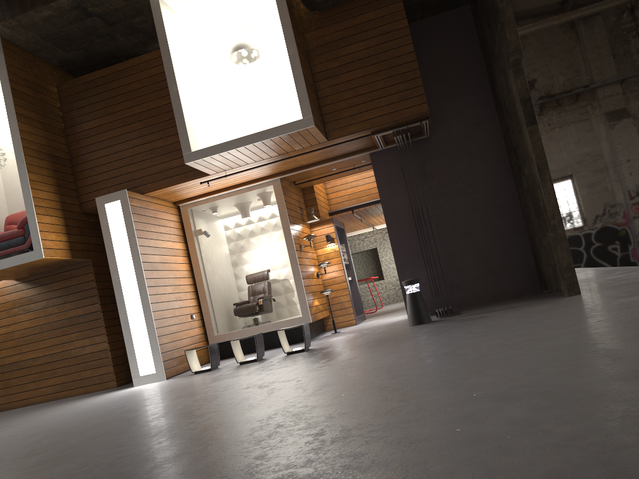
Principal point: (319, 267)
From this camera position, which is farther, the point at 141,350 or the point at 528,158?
the point at 141,350

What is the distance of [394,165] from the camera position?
9771 millimetres

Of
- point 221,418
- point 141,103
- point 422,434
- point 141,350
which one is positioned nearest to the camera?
point 422,434

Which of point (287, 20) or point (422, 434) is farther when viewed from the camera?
point (287, 20)

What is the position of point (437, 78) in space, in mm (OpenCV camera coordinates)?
(2048, -3290, 9624)

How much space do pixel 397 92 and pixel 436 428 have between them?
22.2 feet

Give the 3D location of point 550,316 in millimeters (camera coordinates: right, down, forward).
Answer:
(2364, 507, 5666)

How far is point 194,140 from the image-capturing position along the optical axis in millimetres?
8270

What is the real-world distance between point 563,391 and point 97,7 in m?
8.60

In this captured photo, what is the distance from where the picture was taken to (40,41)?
29.3 ft

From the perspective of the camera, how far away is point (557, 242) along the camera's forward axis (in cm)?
731

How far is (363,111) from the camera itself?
8479 mm

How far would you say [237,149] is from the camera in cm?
796

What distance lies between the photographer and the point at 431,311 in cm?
961

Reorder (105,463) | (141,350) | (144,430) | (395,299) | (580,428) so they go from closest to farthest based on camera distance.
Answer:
(580,428) → (105,463) → (144,430) → (141,350) → (395,299)

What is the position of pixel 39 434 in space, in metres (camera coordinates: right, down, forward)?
(-2.81, 1.68, 5.53)

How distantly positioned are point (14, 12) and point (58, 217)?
307 centimetres

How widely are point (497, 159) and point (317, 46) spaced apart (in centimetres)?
353

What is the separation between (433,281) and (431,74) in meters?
3.67

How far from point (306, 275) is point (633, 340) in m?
7.24

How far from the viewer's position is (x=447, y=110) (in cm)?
958

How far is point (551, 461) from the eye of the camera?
72.2 inches

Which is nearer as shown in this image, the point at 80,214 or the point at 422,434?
the point at 422,434
